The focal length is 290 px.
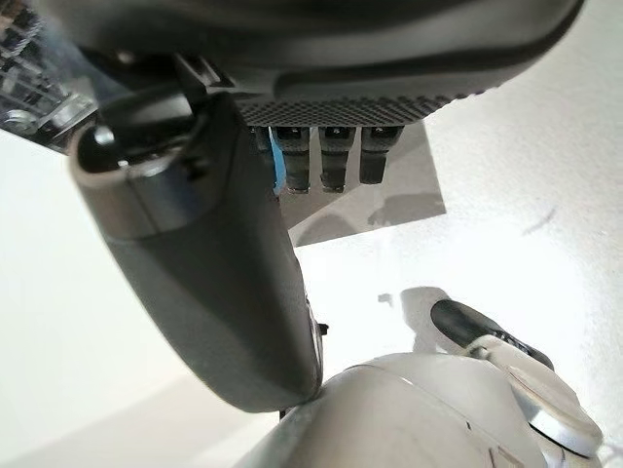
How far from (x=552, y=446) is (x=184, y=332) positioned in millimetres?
267

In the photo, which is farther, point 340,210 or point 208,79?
point 340,210

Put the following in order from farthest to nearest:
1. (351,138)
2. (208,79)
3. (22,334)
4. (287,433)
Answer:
(22,334) → (351,138) → (287,433) → (208,79)

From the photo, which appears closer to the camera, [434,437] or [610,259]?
[434,437]

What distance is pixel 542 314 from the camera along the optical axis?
0.51 metres

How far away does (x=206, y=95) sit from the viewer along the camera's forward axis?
5.1 cm

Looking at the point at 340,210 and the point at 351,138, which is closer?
the point at 351,138

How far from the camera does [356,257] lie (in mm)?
667

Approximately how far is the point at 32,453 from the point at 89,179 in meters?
0.36

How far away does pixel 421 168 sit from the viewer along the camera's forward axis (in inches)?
25.93

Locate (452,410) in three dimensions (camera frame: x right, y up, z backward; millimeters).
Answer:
(59, -69, -119)

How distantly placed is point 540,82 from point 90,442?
3.063ft

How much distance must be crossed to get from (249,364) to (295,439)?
0.04 meters

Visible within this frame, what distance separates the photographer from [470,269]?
0.57m

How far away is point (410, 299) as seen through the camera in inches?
23.66

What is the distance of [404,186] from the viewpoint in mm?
665

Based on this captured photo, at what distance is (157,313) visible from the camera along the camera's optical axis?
0.06 meters

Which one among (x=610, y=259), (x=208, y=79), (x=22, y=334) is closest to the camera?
(x=208, y=79)

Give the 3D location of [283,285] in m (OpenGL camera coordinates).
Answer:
(-0.006, -0.010, -0.071)

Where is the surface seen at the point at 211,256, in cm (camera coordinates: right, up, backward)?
(-1.8, -0.3, -5.4)

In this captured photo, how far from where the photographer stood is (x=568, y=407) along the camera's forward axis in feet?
0.73

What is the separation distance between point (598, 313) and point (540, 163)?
28.6 cm

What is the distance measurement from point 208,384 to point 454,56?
95 millimetres
